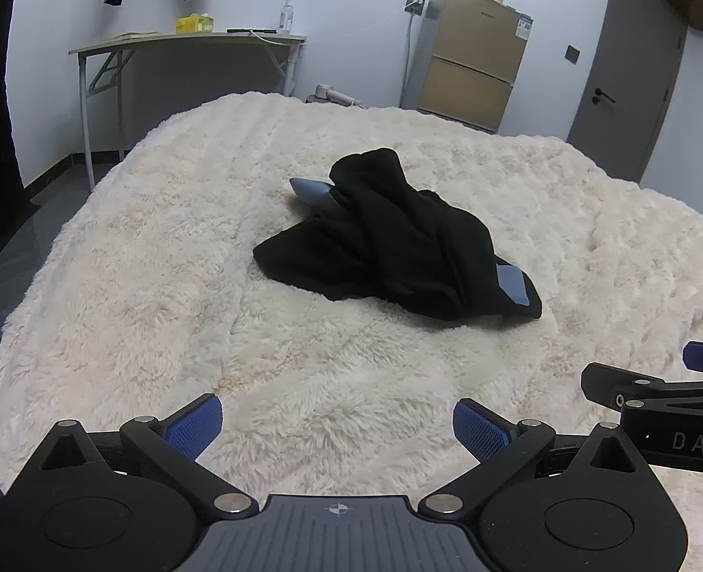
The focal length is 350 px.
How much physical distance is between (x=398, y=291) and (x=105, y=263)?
0.291 m

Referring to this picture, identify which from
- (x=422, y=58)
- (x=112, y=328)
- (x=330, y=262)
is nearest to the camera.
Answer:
(x=112, y=328)

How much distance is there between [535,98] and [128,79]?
7.047 feet

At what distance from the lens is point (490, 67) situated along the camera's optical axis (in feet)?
3.818

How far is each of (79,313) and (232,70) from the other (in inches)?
65.46

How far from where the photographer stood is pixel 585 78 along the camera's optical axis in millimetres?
1452

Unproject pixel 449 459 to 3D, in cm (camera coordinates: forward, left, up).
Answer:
(21.9, -6.9, -11.8)

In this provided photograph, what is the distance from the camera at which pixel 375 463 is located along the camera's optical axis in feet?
0.697

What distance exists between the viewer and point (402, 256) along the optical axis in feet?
1.046

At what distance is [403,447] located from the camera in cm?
22.3

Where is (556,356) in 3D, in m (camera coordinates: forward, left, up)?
(0.312, -0.207, -0.066)

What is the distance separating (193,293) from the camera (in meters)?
0.294

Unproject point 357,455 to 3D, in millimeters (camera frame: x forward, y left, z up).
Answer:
(215, -5, -110)

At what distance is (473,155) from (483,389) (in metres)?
0.551

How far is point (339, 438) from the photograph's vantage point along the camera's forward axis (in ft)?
0.727

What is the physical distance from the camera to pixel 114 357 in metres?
0.220

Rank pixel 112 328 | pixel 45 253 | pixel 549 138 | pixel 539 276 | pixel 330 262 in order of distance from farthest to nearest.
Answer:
pixel 45 253 → pixel 549 138 → pixel 539 276 → pixel 330 262 → pixel 112 328

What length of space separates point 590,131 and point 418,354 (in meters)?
2.154

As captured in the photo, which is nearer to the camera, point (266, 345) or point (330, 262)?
point (266, 345)

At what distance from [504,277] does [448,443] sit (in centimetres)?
22.0

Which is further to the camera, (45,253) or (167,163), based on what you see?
(45,253)

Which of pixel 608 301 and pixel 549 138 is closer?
pixel 608 301

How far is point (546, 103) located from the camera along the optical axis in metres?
1.572
